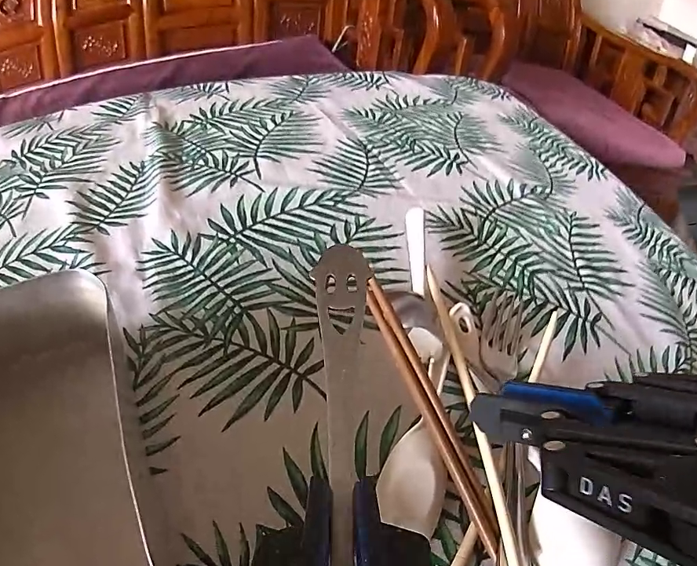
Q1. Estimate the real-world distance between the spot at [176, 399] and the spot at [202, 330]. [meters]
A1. 0.049 m

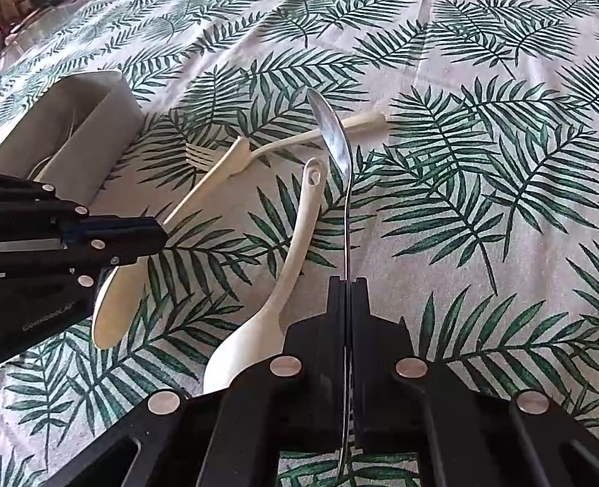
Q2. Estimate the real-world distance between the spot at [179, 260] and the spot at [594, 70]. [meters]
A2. 0.407 m

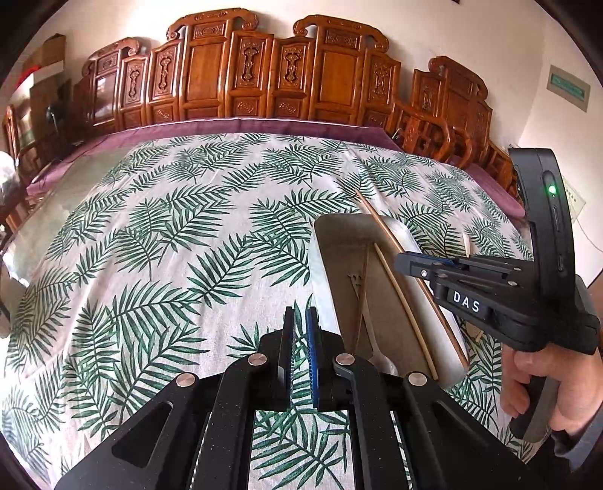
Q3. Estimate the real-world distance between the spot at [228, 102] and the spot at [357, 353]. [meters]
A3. 1.253 m

